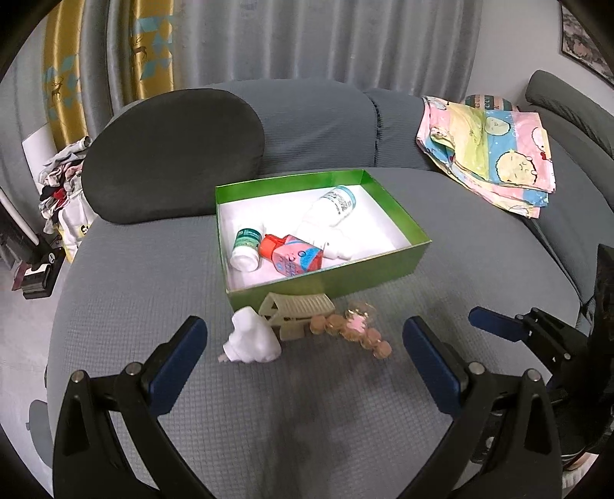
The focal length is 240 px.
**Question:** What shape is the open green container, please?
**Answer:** The open green container is rectangular.

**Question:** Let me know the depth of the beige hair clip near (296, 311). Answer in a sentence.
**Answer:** Its depth is about 228mm.

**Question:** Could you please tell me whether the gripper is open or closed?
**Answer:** The gripper is open.

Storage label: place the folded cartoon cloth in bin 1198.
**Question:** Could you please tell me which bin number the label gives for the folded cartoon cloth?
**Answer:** The label gives bin 1198 for the folded cartoon cloth.

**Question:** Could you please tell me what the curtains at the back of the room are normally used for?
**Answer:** Covering a window

